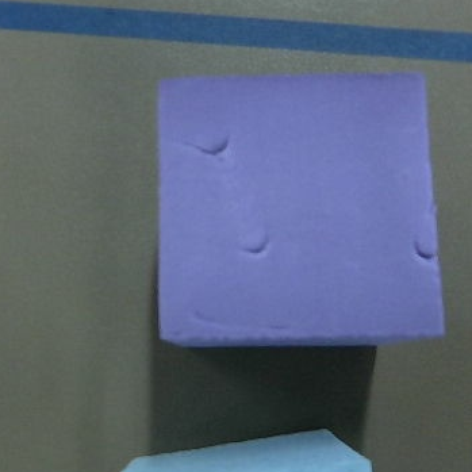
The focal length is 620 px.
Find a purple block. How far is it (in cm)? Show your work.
Pixel: (299, 207)
Edge pixels: (160, 212), (434, 208)
Apparent size = √((434 - 160)² + (212 - 208)²) = 274 px
Actual size ≈ 6.4 cm
Depth = focal length × actual size / apparent size = 620 × 6.4 / 274 = 14.5 cm
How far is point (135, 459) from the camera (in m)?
0.199
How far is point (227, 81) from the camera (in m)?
0.150
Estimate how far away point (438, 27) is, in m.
0.212
